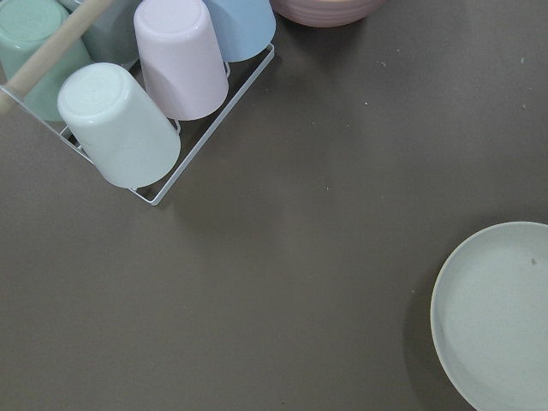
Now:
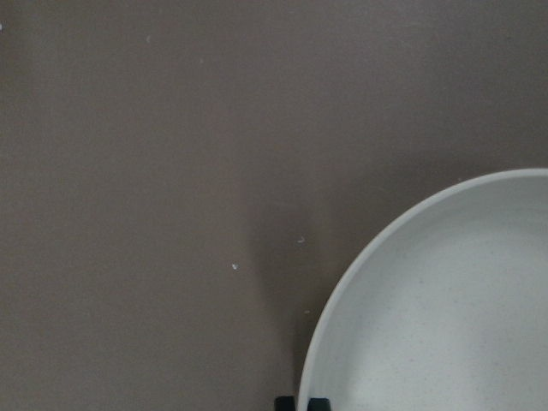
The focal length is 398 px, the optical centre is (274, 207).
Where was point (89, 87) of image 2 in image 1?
[358, 213]
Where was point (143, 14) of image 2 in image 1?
[380, 186]
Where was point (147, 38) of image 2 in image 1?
[381, 195]
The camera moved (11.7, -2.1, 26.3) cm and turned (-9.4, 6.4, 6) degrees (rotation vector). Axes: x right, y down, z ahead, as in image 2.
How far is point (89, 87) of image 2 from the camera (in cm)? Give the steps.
Match in image 1: (358, 213)
Lens distortion: small
Without the rotation = (358, 213) rotated by (9.4, -6.4, -6) degrees = (310, 141)
Parallax in x = 310 − 89 = 221 px
Pixels from centre = 310 − 274 = 36 px
Depth = (focal length × move right − pixels from centre × move ahead) ÷ parallax = (398 × 11.7 − 36 × 26.3) ÷ 221 = (4656.6 − 946.8) ÷ 221 = 3709.8 ÷ 221 = 16.8 cm
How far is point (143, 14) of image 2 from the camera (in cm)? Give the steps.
Match in image 1: (380, 186)
Lens distortion: small
Without the rotation = (380, 186) rotated by (9.4, -6.4, -6) degrees = (329, 112)
Parallax in x = 329 − 143 = 186 px
Pixels from centre = 329 − 274 = 55 px
Depth = (focal length × move right − pixels from centre × move ahead) ÷ parallax = (398 × 11.7 − 55 × 26.3) ÷ 186 = (4656.6 − 1446.5) ÷ 186 = 3210.1 ÷ 186 = 17.3 cm
